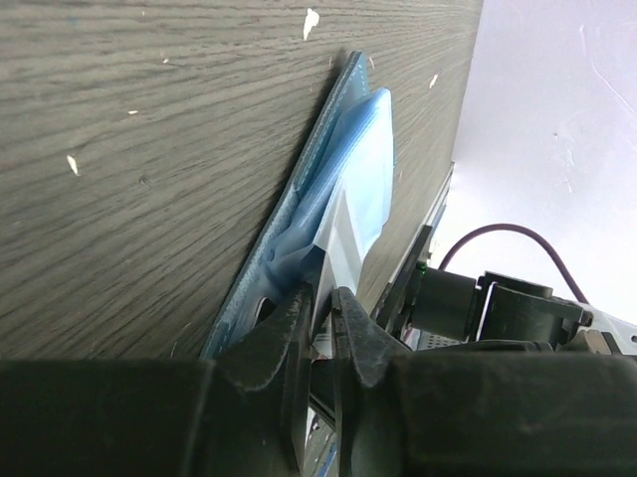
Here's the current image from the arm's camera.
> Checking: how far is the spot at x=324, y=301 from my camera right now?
13.7 cm
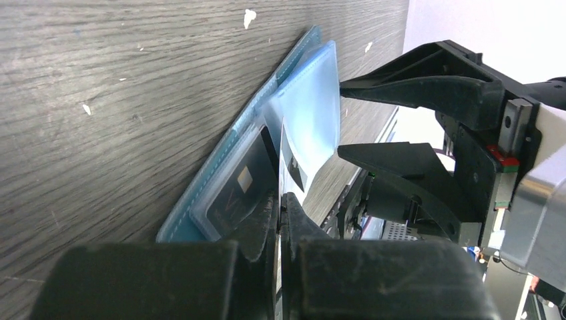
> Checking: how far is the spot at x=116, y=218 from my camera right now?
9.1 cm
